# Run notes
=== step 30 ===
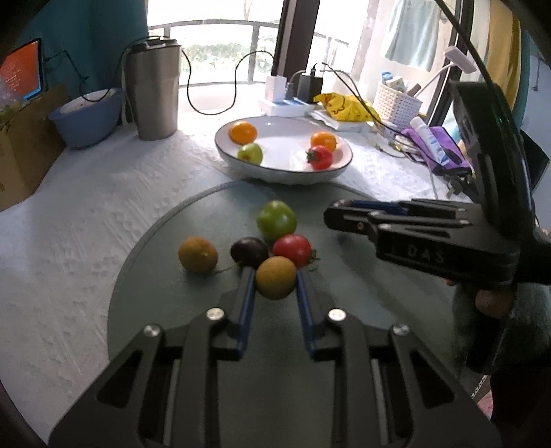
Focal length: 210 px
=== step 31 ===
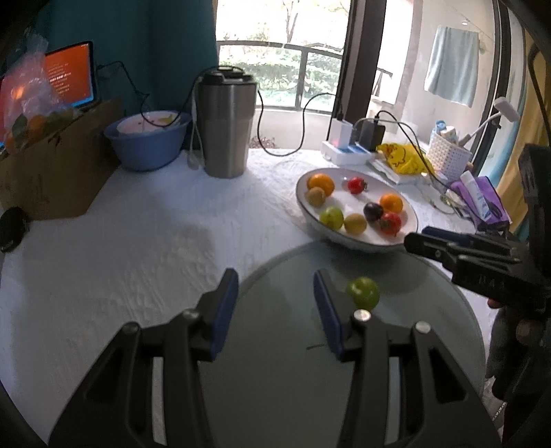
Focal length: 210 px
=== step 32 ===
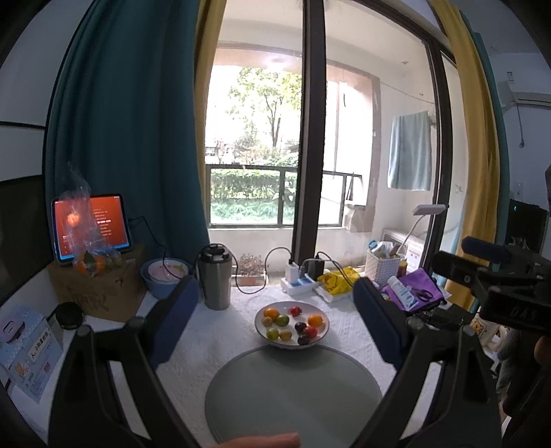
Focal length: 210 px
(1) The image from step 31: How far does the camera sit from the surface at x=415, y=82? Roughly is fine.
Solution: From the look of it, the surface at x=415, y=82 is 1411 millimetres from the camera.
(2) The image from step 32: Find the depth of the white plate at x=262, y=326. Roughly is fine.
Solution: The white plate at x=262, y=326 has a depth from the camera of 459 millimetres.
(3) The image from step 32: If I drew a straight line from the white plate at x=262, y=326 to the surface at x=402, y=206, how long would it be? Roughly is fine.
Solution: A straight line from the white plate at x=262, y=326 to the surface at x=402, y=206 would be 2390 millimetres long.
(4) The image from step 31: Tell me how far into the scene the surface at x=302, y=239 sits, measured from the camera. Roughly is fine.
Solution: The camera is separated from the surface at x=302, y=239 by 242 millimetres.
